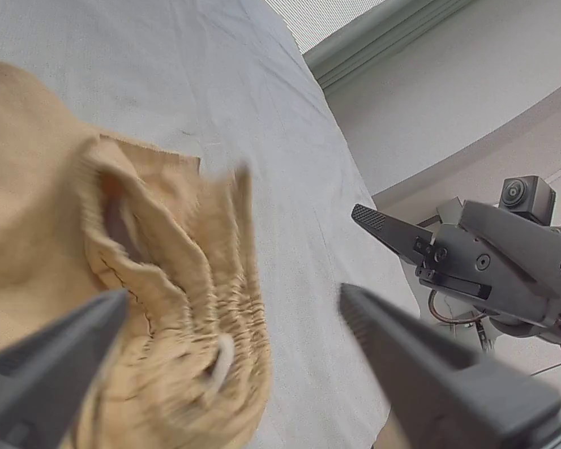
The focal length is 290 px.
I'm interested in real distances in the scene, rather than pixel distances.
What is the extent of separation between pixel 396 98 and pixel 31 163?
1966 mm

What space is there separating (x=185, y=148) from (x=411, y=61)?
6.273ft

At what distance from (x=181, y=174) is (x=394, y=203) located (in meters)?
2.244

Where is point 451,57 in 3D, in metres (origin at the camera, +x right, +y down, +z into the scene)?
(1.121, -0.955, 1.537)

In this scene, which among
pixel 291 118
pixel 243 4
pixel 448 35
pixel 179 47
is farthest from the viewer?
pixel 448 35

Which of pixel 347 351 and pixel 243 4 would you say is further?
pixel 243 4

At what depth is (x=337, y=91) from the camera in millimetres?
1843

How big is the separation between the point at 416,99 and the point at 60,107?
1.946 meters

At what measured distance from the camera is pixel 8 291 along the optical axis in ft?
0.322

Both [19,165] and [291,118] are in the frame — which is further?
[291,118]

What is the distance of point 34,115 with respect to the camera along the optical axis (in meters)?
0.113

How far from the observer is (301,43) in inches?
58.68

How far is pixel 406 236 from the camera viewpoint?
0.220 m

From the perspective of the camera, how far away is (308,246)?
420 millimetres

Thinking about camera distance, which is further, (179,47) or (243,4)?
(243,4)

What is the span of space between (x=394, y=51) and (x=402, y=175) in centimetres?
79.5

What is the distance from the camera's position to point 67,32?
175mm

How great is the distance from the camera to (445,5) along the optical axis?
1.387m

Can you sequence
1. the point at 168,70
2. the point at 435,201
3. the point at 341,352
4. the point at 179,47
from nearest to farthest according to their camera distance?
the point at 168,70 < the point at 179,47 < the point at 341,352 < the point at 435,201

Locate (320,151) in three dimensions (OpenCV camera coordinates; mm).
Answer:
(97, -168, 684)

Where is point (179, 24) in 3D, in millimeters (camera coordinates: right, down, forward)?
(-144, -292, 347)

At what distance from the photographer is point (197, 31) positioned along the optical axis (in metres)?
0.385

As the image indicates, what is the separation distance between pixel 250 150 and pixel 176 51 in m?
0.167
